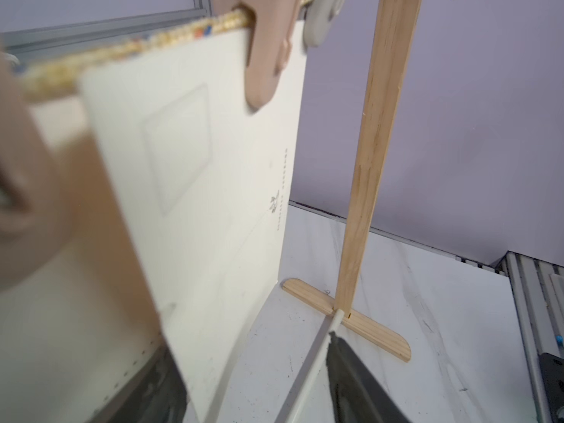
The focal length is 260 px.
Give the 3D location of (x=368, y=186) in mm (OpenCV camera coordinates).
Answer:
(93, -26, 289)

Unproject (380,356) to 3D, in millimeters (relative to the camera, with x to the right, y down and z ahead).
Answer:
(153, 214, 424)

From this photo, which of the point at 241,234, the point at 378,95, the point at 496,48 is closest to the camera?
the point at 241,234

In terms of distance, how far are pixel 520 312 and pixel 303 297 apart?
382 mm

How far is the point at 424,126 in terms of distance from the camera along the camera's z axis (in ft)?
1.682

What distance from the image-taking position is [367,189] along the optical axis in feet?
0.959

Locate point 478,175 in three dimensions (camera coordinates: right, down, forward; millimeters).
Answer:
(374, -66, 525)

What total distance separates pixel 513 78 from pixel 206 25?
1.786ft

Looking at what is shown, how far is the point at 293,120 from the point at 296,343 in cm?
39.7

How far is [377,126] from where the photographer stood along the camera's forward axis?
0.795 ft

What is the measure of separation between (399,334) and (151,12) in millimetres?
689

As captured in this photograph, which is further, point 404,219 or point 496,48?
point 404,219

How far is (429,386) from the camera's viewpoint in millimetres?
397

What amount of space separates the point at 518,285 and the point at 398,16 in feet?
1.869

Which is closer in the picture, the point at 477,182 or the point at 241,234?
the point at 241,234

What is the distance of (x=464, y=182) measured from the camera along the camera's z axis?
21.36 inches

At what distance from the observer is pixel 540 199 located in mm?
508

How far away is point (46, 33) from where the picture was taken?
1.072 feet

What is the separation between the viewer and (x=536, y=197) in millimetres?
508

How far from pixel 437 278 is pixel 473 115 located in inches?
11.38

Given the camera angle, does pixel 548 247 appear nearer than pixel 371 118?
No

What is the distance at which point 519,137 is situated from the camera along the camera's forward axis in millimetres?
464

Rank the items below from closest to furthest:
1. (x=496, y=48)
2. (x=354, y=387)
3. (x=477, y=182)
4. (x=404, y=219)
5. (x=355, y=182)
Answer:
(x=354, y=387) < (x=355, y=182) < (x=496, y=48) < (x=477, y=182) < (x=404, y=219)
